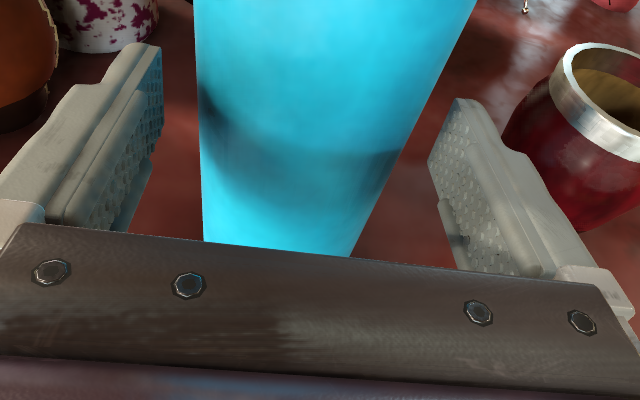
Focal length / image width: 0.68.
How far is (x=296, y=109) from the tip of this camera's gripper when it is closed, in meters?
0.033

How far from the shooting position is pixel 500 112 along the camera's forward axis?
1.317 feet

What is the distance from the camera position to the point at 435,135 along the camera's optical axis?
366 millimetres

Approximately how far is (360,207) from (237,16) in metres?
0.085

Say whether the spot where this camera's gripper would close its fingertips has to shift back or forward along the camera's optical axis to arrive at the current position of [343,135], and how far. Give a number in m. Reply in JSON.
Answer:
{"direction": "back", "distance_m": 0.025}

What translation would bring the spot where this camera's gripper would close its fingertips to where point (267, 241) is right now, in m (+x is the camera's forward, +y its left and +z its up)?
(0.023, 0.017, -0.047)

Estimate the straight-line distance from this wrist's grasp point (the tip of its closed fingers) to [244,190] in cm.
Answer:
3.5

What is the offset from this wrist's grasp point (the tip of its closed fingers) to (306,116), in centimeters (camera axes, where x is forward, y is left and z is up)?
(-3.2, 0.0, -0.8)

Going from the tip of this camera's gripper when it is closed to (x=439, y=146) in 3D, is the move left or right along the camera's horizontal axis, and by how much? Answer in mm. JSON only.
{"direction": "right", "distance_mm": 46}

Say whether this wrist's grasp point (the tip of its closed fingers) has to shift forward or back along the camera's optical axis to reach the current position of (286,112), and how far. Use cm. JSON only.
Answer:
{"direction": "back", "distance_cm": 3.1}

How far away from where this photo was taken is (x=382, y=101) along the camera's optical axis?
11.8cm

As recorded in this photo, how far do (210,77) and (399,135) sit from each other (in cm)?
6.0

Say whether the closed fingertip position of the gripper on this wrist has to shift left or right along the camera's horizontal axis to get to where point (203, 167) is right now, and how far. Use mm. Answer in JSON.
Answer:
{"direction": "left", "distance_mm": 42}

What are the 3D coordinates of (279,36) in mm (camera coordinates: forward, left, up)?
(102, 9, 38)

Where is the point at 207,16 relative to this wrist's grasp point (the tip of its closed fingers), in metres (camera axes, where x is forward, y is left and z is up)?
(-0.036, 0.025, 0.017)

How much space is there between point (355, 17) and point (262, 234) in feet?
0.316

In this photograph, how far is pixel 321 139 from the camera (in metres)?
0.126

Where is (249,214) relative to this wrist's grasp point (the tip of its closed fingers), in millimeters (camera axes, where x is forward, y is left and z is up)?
(13, 22, -36)

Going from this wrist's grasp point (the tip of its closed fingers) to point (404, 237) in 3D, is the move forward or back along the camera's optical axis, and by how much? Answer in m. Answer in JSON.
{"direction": "forward", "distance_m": 0.149}

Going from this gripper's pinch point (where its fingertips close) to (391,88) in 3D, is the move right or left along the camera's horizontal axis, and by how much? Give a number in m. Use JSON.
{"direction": "right", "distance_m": 0.023}
